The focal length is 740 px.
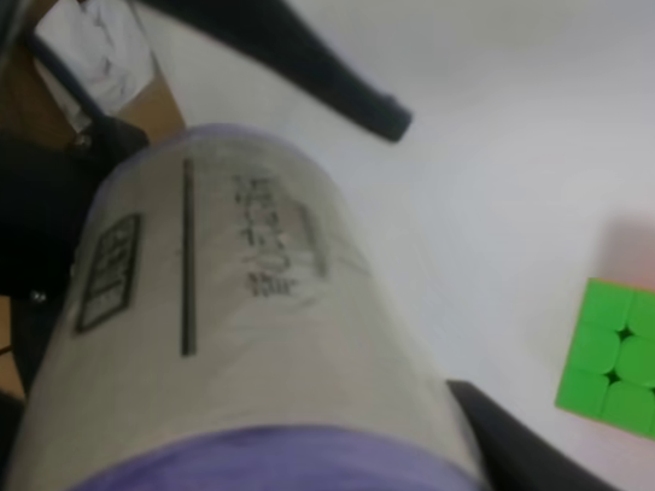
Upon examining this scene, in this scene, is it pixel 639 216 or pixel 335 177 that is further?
pixel 335 177

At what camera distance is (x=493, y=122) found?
37.6 cm

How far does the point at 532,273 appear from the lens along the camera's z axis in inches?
14.01

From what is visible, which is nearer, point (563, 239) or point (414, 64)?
point (563, 239)

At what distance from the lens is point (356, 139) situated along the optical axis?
0.422 m

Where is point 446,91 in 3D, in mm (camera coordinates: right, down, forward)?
(63, -81, 392)

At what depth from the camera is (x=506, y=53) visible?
1.232 feet

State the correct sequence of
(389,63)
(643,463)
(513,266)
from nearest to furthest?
1. (643,463)
2. (513,266)
3. (389,63)

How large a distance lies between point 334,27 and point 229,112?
3.50 inches

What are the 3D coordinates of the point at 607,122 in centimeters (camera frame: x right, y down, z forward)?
(12.9, -5.7, 34.5)

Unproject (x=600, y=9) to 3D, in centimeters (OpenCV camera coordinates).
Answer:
(12.7, -11.0, 35.2)

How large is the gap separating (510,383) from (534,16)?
18.0 cm

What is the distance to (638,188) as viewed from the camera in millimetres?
334

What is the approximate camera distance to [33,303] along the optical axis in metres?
0.429

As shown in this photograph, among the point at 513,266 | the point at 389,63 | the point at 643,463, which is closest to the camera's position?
the point at 643,463

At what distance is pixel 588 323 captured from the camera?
0.941 feet

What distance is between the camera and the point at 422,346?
1.258 ft

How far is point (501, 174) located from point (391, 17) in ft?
0.373

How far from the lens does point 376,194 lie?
0.409 metres

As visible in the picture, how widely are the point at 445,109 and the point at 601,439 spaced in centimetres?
18.1

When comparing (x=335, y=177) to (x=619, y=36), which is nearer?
(x=619, y=36)

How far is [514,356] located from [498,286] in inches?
1.38

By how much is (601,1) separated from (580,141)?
6.5 cm
